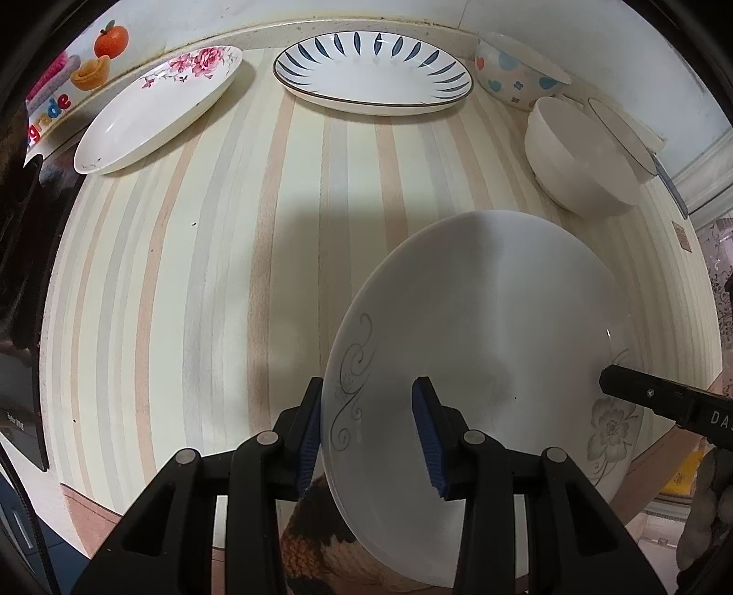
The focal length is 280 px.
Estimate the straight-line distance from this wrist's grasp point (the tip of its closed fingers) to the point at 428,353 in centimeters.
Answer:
3.5

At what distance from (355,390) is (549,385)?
122 millimetres

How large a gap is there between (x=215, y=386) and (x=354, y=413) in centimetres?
8.2

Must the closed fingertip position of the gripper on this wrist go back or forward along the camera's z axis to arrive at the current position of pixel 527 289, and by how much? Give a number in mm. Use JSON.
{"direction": "forward", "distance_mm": 20}

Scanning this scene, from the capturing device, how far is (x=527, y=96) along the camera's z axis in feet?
0.630

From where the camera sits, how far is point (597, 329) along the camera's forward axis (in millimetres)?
140

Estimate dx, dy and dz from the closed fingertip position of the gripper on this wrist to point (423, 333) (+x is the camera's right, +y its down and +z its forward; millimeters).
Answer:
(27, -24, 6)

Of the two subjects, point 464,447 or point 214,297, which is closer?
point 464,447

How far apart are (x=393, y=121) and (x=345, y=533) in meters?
0.287

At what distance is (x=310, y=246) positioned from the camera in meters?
0.157

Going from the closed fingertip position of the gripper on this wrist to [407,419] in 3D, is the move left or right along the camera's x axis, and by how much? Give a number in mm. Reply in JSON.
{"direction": "right", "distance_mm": 20}

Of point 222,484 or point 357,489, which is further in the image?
point 357,489

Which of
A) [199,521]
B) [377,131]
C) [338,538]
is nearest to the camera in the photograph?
[199,521]

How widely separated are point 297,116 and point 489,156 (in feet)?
0.523

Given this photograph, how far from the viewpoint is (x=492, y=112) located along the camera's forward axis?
20.8cm

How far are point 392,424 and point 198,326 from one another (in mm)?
119

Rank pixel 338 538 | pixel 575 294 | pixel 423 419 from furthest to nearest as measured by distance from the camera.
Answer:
pixel 575 294
pixel 338 538
pixel 423 419

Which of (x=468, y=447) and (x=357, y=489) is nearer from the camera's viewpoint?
(x=468, y=447)

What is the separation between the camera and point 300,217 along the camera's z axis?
0.530 ft

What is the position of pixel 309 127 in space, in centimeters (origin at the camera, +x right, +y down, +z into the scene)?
(-4.5, -14.4, 18.1)

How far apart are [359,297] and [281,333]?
2.22 inches

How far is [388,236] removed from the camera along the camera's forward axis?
0.163 metres

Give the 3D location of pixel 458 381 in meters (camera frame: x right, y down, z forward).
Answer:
(0.047, 0.037, 0.139)

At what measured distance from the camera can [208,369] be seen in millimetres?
136

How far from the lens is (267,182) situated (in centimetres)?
16.6

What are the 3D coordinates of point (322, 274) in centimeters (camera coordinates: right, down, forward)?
(-2.5, -2.1, 15.4)

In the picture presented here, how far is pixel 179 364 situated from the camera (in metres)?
0.135
